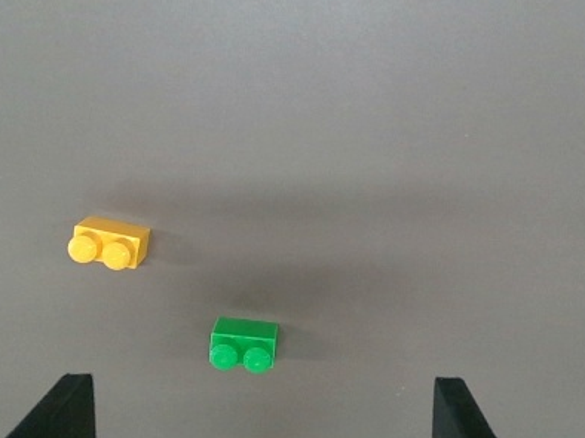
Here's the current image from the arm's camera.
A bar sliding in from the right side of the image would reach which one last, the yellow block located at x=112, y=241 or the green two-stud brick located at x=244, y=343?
The yellow block
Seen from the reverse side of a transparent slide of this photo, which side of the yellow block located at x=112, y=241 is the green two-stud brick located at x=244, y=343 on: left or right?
Left
